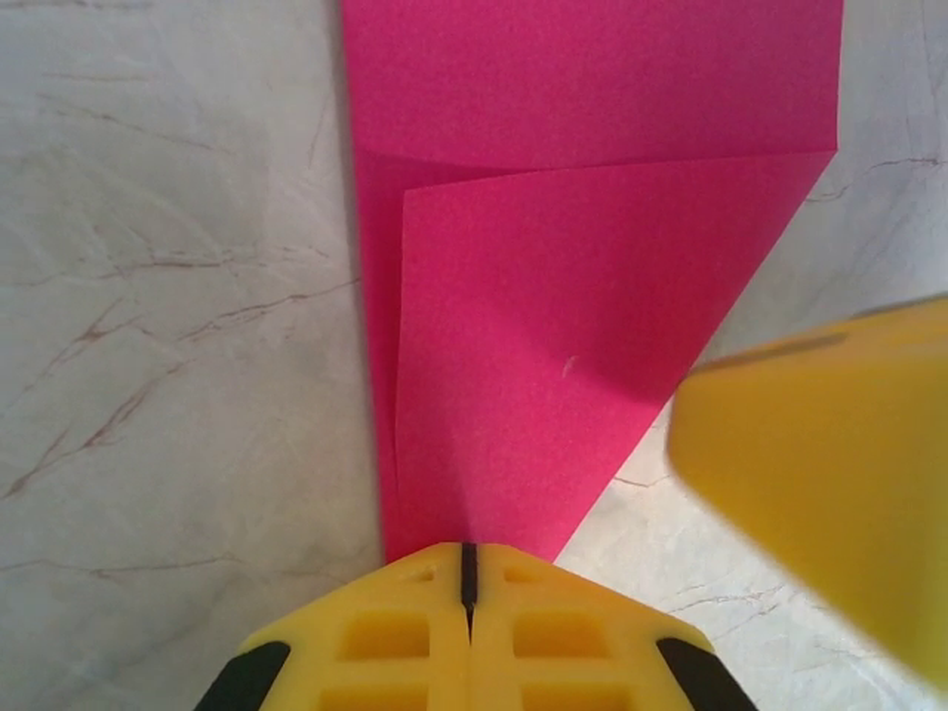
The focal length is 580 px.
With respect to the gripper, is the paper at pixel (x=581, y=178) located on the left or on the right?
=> Right
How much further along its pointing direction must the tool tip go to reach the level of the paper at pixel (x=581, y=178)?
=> ~2.1cm
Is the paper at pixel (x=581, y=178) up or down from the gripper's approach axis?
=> Up
